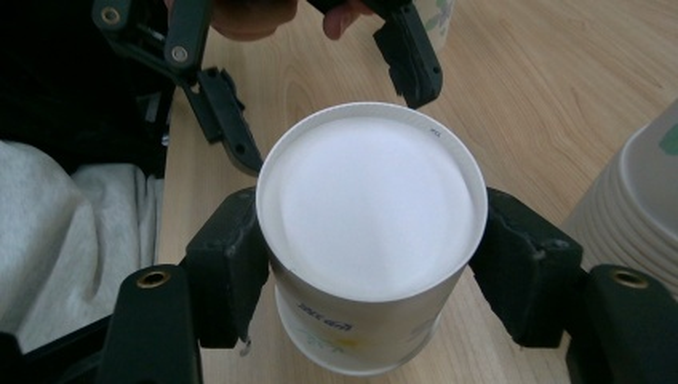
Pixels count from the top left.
camera-to-spot at pixel column 19, row 207 distance (cm): 21.2
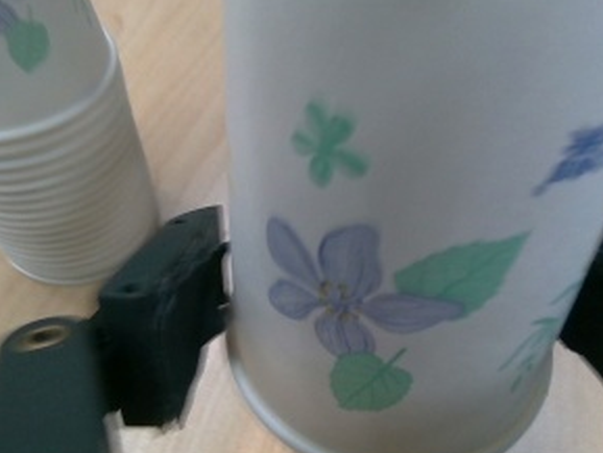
camera-to-spot at pixel column 320, row 335 distance (cm): 7.0
